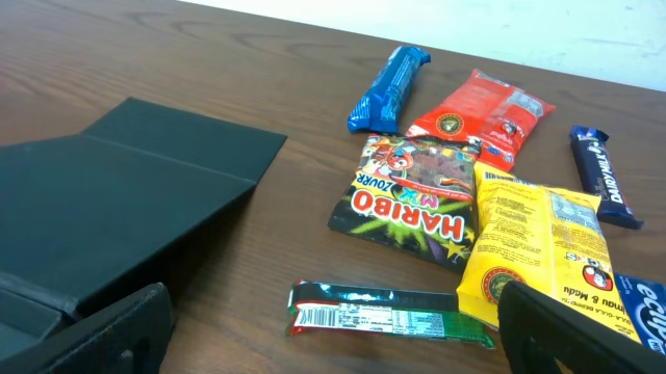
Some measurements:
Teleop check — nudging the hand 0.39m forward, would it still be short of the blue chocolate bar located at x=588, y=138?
No.
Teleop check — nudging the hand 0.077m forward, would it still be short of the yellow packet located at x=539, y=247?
Yes.
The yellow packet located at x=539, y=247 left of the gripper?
No.
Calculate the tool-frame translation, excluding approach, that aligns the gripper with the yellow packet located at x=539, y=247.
Right by 0.152m; down by 0.071m.
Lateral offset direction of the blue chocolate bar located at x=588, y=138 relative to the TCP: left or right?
Right.
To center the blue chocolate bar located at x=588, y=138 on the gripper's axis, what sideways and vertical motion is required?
Right by 0.288m; down by 0.036m.
